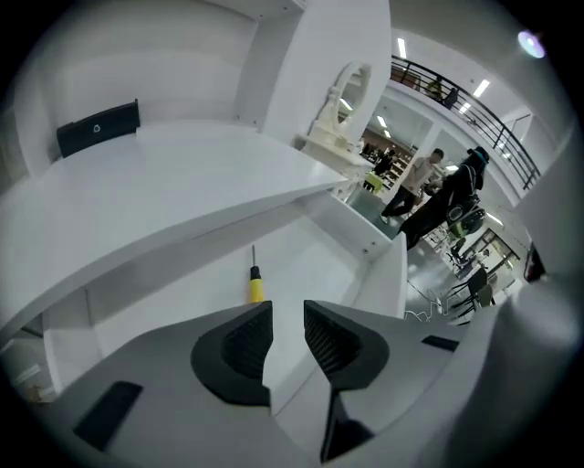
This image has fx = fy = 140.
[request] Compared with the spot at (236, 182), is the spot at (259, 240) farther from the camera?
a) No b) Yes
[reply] b) Yes
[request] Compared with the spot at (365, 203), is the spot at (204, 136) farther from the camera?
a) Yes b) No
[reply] b) No
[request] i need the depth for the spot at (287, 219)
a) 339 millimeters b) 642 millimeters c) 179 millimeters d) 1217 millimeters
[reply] a) 339 millimeters
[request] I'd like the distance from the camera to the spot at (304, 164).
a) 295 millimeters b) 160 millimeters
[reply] a) 295 millimeters
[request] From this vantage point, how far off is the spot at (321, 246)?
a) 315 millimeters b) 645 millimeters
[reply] a) 315 millimeters
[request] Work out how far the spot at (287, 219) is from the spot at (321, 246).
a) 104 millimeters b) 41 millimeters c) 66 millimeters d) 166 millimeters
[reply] a) 104 millimeters
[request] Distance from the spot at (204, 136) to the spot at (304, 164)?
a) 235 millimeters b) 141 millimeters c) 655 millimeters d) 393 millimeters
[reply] a) 235 millimeters
